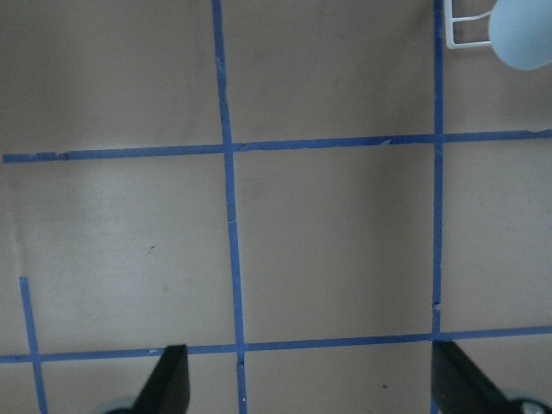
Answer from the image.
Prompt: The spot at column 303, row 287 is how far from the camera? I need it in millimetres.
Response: 485 millimetres

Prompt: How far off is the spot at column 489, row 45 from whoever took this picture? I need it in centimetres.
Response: 43.9 centimetres

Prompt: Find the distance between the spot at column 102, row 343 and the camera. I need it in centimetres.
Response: 48.8 centimetres

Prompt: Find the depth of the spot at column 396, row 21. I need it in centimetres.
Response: 43.3 centimetres

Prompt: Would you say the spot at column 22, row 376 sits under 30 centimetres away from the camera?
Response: No

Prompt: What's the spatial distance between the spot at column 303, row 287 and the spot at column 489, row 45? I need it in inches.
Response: 13.6 inches

